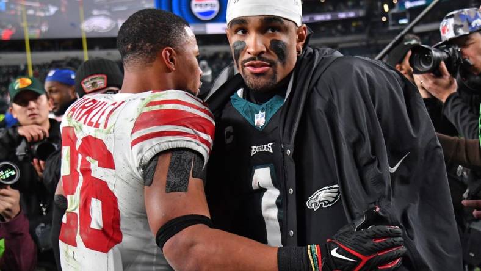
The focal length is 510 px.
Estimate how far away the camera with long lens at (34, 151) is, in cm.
321.9
